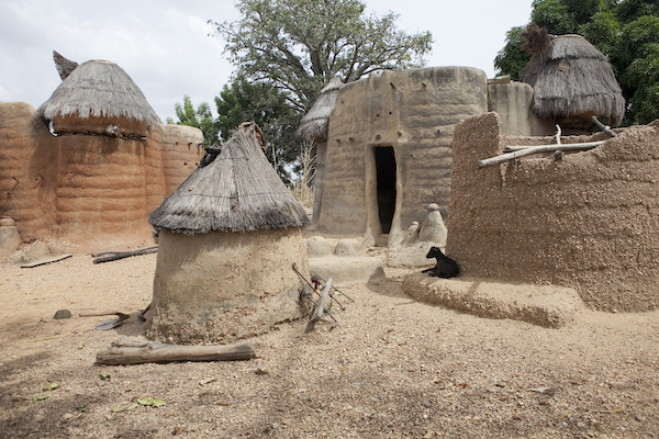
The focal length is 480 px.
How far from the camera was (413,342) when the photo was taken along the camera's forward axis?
13.1 feet

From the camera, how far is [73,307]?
19.4ft

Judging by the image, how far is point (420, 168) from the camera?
8.54 metres

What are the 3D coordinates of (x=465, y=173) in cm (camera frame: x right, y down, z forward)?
(152, -51, 535)

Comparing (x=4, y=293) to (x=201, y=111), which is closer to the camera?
(x=4, y=293)

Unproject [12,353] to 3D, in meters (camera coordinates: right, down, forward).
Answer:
(-2.77, 1.18, 4.16)

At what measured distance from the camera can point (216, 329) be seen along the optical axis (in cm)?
414

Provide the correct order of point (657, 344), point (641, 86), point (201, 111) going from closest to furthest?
point (657, 344) → point (641, 86) → point (201, 111)

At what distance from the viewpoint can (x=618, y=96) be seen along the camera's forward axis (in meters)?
9.81

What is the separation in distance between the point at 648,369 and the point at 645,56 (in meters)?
13.7

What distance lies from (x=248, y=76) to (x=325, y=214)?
486 inches

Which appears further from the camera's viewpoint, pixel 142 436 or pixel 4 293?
pixel 4 293

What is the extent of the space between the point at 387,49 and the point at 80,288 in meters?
16.3

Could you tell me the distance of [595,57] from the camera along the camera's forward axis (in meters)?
10.2

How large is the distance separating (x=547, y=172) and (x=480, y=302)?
139 centimetres

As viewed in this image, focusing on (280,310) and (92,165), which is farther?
(92,165)

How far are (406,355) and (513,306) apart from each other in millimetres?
1257

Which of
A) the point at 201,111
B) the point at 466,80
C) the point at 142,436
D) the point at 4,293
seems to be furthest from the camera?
the point at 201,111

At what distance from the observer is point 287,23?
61.4 ft

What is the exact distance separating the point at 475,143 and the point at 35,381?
15.1ft

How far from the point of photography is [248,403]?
10.1 ft

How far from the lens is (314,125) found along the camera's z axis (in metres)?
11.7

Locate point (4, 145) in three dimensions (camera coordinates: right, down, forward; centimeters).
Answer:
(-652, -149, 957)
